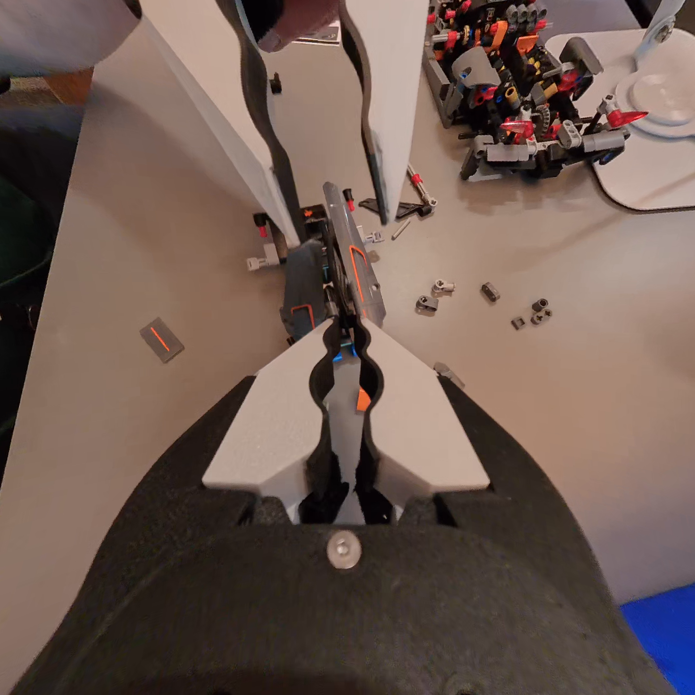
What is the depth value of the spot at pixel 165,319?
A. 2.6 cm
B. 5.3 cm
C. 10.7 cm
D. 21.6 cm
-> D
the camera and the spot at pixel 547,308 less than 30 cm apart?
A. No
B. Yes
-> B
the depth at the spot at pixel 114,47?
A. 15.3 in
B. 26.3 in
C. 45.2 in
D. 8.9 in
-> D
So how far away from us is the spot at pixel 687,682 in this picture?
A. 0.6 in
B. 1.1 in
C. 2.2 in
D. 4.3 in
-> D
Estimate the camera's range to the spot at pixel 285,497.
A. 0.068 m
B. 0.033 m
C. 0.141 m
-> A
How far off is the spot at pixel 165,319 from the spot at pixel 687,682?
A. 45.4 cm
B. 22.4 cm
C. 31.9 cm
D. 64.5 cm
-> C
